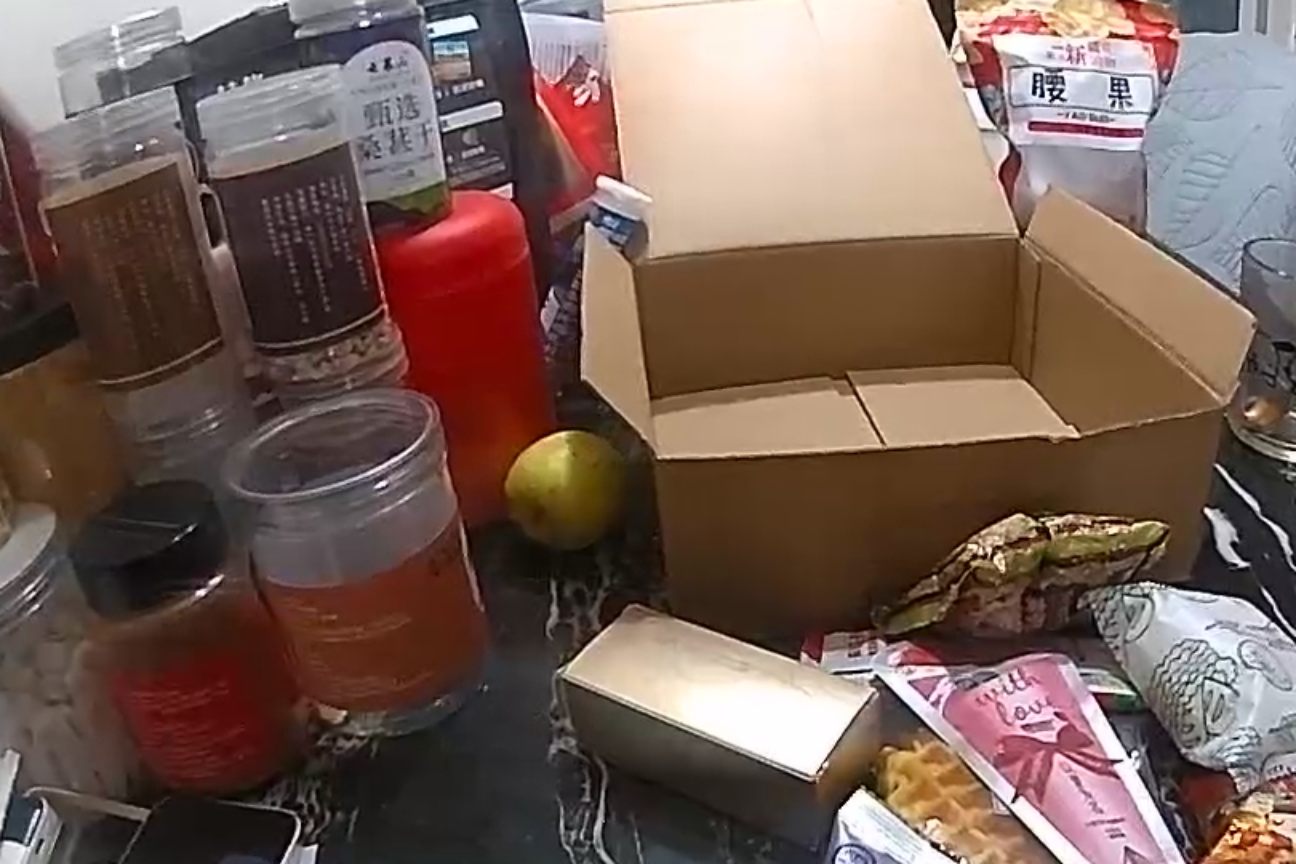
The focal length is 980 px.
To land on the white-green packet at (1229, 672), should the red canister move up or down on screen?
down
In terms of the image's left and right, which way does the red canister go to reach the gold box at (717, 724)?
right
which way does the gold box at (717, 724) need to move to get to the white-green packet at (1229, 672)? left or right?
right
